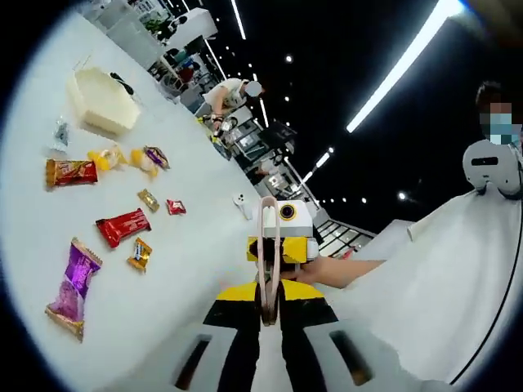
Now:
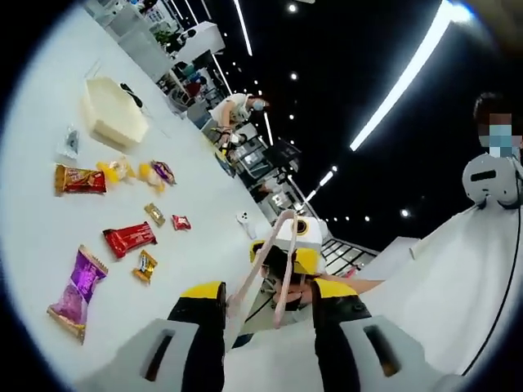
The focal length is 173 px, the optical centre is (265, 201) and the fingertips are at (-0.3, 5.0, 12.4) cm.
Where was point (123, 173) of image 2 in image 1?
[115, 161]
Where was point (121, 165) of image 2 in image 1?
[112, 153]
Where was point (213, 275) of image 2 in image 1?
[211, 260]
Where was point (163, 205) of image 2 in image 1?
[156, 190]
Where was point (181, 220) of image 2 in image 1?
[175, 204]
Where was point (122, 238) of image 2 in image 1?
[116, 226]
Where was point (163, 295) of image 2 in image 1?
[160, 283]
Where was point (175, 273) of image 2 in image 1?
[171, 259]
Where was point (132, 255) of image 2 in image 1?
[126, 243]
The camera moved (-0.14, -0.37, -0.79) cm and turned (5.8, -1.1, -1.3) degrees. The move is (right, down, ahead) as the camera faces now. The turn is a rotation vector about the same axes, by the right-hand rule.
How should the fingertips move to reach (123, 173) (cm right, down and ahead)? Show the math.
In image 1: (115, 161)
Lens distortion: too large to triangulate
Depth ~ 20.3 cm
Right of the camera ~ -22.3 cm
Down from the camera ~ -4.4 cm
From the fingertips = (right, down, depth) - fingertips = (-22.3, -4.4, 20.3) - (-0.3, 5.0, 12.4) = (-22.0, -9.4, 7.9) cm
Would the fingertips close on that exact spot? no
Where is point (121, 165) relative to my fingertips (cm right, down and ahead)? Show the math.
In image 1: (112, 153)
Lens distortion: too large to triangulate
Depth ~ 19.6 cm
Right of the camera ~ -22.4 cm
Down from the camera ~ -5.6 cm
From the fingertips = (right, down, depth) - fingertips = (-22.4, -5.6, 19.6) - (-0.3, 5.0, 12.4) = (-22.1, -10.6, 7.2) cm
Would the fingertips close on that exact spot? no
